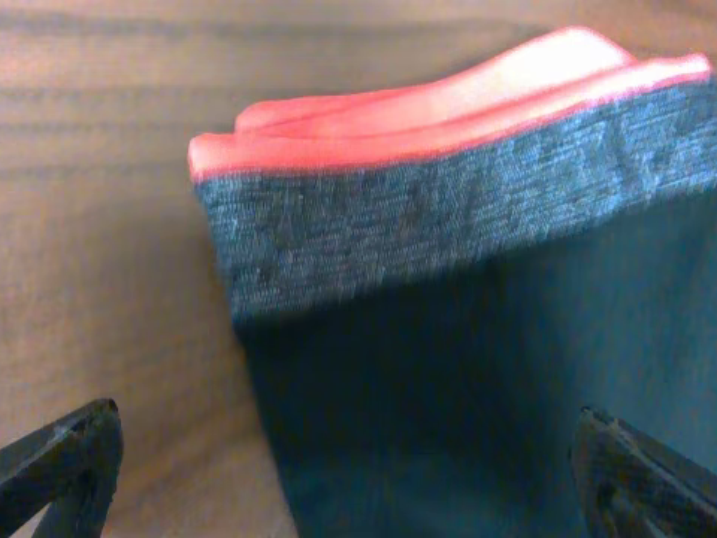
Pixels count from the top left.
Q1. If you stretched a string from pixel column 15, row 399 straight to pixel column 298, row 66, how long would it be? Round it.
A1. ~0.14 m

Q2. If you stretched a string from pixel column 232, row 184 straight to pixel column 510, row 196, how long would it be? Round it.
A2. ~0.08 m

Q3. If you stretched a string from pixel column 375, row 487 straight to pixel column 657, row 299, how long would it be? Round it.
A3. ~0.10 m

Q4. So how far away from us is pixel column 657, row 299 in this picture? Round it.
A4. ~0.15 m

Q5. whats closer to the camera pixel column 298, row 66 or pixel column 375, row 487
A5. pixel column 375, row 487

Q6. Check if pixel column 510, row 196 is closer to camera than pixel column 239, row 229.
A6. no

